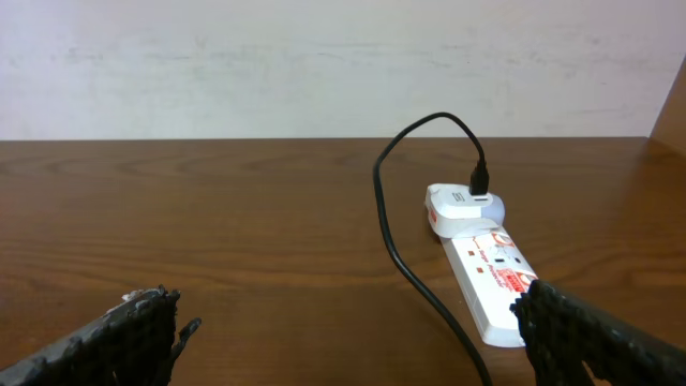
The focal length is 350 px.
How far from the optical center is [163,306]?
0.295ft

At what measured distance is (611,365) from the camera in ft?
0.21

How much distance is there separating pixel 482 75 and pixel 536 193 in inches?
8.80

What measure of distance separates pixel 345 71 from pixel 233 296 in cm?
39.7

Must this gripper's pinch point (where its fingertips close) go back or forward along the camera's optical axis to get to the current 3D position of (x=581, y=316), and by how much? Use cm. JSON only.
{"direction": "back", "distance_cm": 2.3}

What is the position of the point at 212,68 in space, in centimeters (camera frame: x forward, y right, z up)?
(55.5, -20.3, 19.7)

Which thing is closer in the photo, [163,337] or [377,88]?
[163,337]

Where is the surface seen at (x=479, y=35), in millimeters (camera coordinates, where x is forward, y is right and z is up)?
(540, 219, 243)

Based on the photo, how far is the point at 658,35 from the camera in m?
0.54

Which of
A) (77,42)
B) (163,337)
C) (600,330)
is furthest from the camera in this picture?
(77,42)

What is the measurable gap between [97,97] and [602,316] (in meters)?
0.71

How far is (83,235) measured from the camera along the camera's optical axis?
1.277ft

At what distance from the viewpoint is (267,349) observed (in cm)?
26.8

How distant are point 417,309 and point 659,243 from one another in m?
0.30

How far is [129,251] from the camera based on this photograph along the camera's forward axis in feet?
1.20

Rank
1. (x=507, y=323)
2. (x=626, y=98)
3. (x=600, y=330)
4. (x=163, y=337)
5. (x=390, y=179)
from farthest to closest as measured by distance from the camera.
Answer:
(x=626, y=98), (x=390, y=179), (x=507, y=323), (x=163, y=337), (x=600, y=330)

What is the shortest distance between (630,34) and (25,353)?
0.83 metres

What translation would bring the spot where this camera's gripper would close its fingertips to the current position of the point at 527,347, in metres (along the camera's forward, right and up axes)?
(0.001, 0.053, -0.009)

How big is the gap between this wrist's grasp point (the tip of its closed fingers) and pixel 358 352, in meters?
0.19

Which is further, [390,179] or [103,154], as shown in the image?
[103,154]

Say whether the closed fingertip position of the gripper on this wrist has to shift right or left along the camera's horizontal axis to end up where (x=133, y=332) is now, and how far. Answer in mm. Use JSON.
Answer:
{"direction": "left", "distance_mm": 46}

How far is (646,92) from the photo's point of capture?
587 mm

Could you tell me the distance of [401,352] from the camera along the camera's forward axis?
266 mm

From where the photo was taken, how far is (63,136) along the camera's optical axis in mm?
611

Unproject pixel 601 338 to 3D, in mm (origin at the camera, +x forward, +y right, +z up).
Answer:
(66, 50, -28)

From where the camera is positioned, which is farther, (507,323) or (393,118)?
(393,118)

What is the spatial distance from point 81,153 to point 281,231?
0.41 metres
